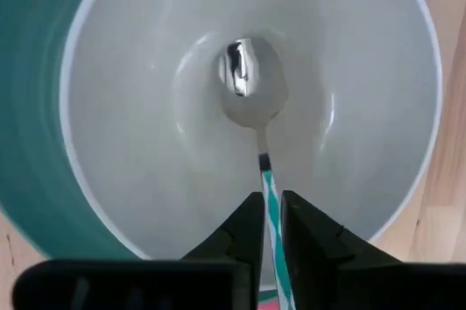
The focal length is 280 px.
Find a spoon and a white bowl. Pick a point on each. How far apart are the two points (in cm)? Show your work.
Spoon: at (247, 76), depth ~ 15.9 cm
White bowl: at (352, 105), depth ~ 15.9 cm
Gap across the image ~ 6.1 cm
Depth gap = 15.9 - 15.9 = 0.0 cm
Total distance = sqrt(gap across the image**2 + depth gap**2) = sqrt(6.1**2 + 0.0**2) = 6.1 cm
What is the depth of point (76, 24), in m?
0.089
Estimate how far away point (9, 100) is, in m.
0.140
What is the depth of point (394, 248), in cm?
23.9
